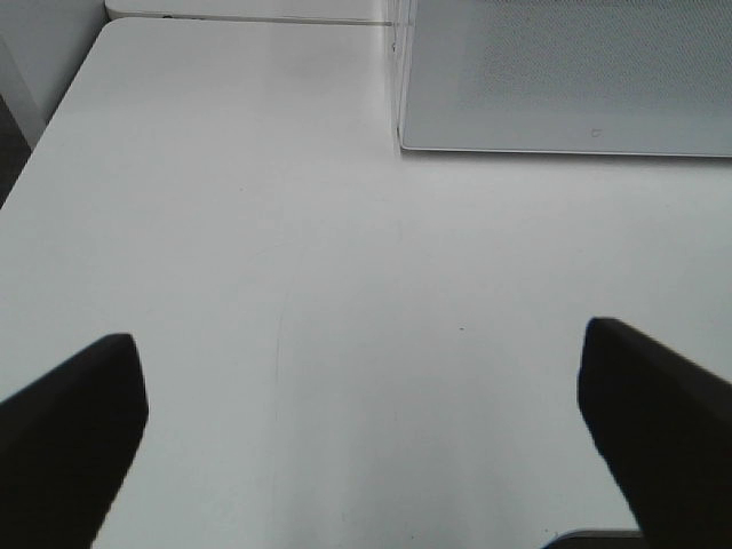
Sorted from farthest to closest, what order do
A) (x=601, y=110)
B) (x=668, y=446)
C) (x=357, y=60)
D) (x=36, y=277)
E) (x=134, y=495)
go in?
(x=357, y=60) → (x=601, y=110) → (x=36, y=277) → (x=134, y=495) → (x=668, y=446)

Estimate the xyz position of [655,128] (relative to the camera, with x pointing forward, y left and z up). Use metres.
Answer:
(0.504, -0.259, 0.107)

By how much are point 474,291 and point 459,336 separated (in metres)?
0.045

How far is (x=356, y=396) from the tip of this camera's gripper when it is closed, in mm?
271

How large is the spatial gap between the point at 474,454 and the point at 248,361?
0.164 m

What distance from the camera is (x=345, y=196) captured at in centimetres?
50.6

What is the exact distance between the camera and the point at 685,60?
0.453 metres

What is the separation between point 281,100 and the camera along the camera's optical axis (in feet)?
1.950

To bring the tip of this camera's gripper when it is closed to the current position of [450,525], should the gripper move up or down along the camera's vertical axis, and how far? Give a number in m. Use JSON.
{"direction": "down", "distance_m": 0.130}

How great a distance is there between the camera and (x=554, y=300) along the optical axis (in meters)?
0.439

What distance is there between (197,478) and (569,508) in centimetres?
22.5

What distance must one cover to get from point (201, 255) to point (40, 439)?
0.382 m

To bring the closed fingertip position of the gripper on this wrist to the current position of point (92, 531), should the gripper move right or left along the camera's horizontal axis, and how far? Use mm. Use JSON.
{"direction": "left", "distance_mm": 48}

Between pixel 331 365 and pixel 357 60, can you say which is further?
pixel 357 60

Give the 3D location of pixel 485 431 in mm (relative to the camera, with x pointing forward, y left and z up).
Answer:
(370, -79, -119)

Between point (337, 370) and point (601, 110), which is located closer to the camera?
point (337, 370)

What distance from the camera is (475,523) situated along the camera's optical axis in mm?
335

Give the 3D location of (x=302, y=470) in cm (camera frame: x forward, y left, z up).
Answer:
(35.1, 3.8, -13.7)

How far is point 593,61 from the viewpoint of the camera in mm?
454

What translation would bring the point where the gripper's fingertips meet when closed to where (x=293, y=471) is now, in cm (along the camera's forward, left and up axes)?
(22.9, 4.3, -10.5)

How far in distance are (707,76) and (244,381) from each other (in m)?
0.436

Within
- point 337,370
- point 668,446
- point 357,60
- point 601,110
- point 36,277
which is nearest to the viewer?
point 668,446

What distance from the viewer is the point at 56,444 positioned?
9.0 centimetres

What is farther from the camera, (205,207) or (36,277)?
(205,207)

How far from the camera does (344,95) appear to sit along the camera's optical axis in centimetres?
60.3

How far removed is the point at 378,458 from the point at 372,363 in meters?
0.066

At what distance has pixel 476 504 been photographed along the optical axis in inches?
13.42
